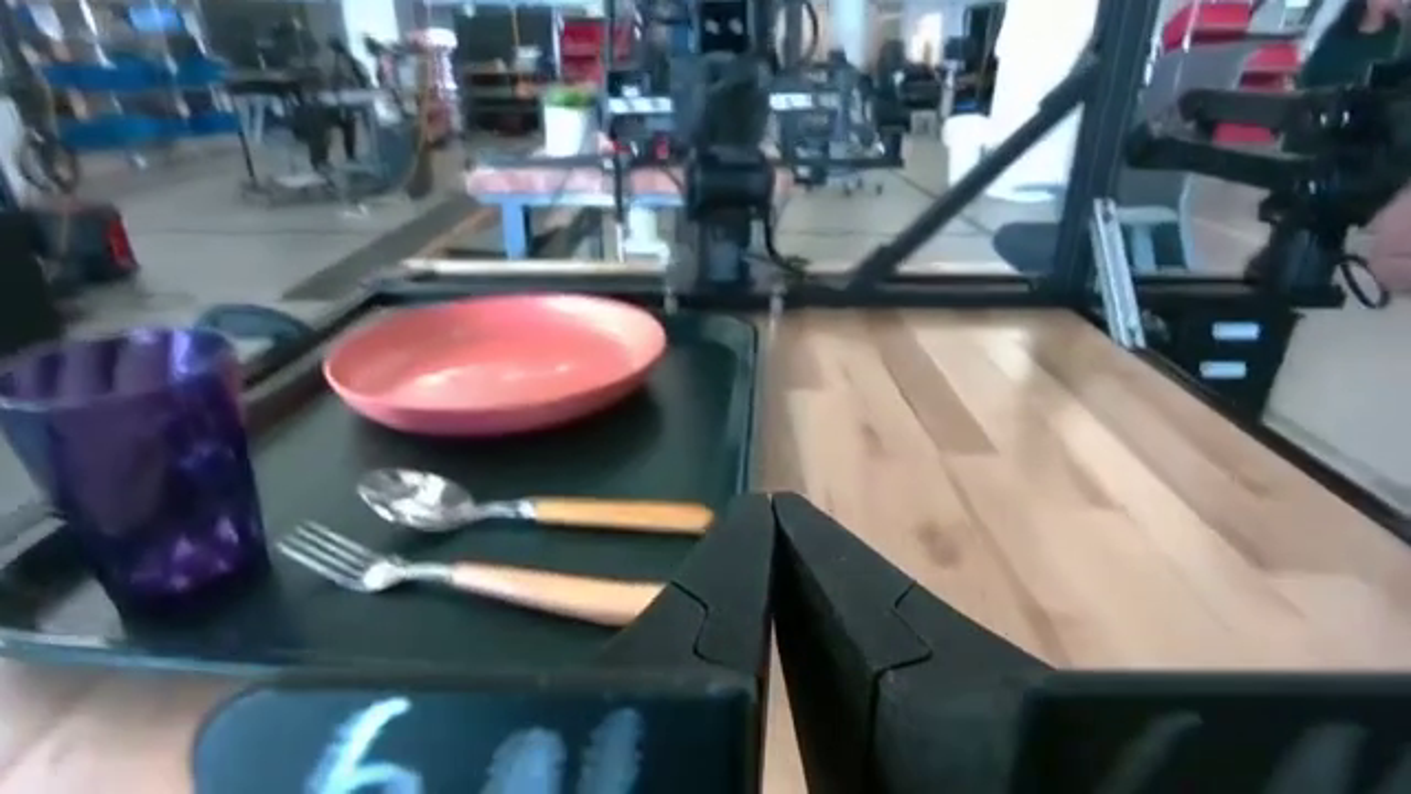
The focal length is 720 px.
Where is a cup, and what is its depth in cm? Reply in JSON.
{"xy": [128, 459], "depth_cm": 30.2}
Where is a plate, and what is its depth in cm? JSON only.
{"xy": [497, 360], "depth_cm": 61.5}
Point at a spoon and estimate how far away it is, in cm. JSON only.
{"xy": [530, 512], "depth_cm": 40.3}
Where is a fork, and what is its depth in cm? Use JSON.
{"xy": [477, 578], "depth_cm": 34.2}
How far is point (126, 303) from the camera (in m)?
3.22
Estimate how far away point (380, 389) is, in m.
0.54
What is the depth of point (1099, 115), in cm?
67.2
